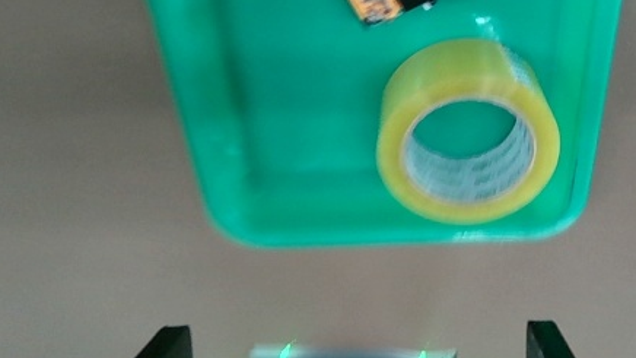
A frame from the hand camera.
Query: Any idea how wide the tape located at (479,187) is? (in centimeters)
Result: 10.6
Query: how far apart the green tray located at (279,76) and the tape located at (479,187)
(in centimeters)
Result: 15.0
